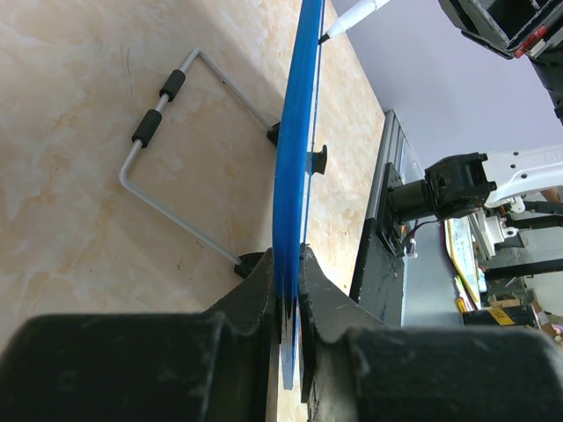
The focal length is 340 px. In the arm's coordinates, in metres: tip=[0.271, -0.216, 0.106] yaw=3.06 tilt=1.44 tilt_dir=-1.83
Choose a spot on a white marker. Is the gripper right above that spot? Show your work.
White marker: pixel (354, 18)
Where the gripper would land: (163, 290)
Error right in the picture ≈ 0.005 m
Error up in the picture ≈ 0.129 m
Picture right, in the arm's axes = (cos(yaw), sin(yaw)) = (cos(3.06), sin(3.06)) = (-0.997, 0.082)
Picture up, in the arm's axes = (-sin(yaw), cos(yaw)) = (-0.082, -0.997)
Move = error right × picture right + error up × picture up = 0.005 × (-0.997, 0.082) + 0.129 × (-0.082, -0.997) = (-0.016, -0.128) m
Goal = tip + move = (0.271, -0.216) + (-0.016, -0.128) = (0.255, -0.344) m
Distance to move = √((-0.016)² + (-0.128)²) = 0.129 m
Lined up (within 0.02 m)? 0.129 ≥ 0.02, so no
